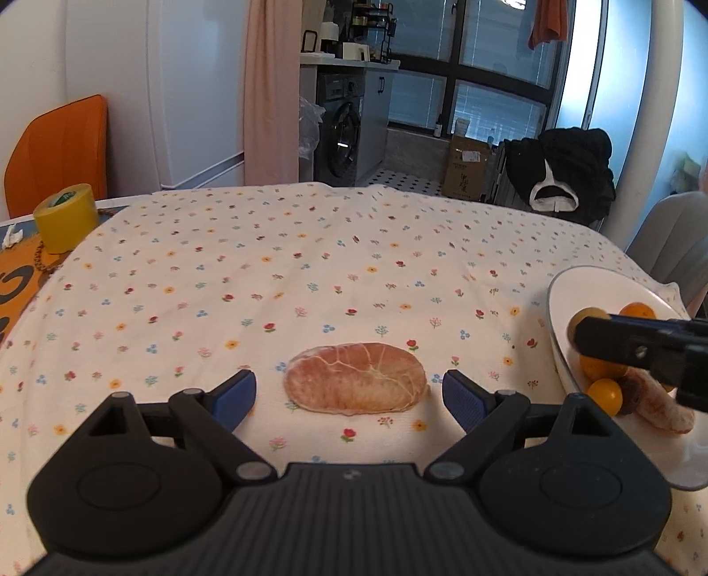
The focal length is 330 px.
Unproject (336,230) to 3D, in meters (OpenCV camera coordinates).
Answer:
(-0.012, -0.057, 0.285)

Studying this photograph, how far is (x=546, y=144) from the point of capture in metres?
0.894

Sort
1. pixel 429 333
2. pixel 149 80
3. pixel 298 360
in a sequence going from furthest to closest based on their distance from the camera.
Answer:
pixel 149 80 → pixel 429 333 → pixel 298 360

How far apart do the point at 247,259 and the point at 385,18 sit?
2.632 meters

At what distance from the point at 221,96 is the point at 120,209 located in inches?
25.55

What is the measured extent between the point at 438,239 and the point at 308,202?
0.478 feet

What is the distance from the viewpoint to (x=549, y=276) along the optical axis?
27.5 cm

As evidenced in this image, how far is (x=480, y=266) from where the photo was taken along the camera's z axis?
0.900ft

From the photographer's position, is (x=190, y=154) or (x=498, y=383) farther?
(x=190, y=154)

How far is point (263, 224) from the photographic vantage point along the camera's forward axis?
0.303 m

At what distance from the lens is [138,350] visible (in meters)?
0.173

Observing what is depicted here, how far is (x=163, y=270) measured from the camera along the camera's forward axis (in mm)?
236

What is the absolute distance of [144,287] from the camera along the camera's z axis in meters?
0.219

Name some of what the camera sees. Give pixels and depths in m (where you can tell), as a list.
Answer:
- peeled citrus (356, 378): 0.161 m
- peeled segment (659, 406)
- floral tablecloth (310, 266): 0.241 m
- yellow tape roll (67, 217)

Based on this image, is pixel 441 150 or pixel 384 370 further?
pixel 441 150

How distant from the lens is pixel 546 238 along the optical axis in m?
0.345

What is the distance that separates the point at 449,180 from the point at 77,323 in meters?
2.415

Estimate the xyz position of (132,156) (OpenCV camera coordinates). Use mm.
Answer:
(-589, -376, 687)
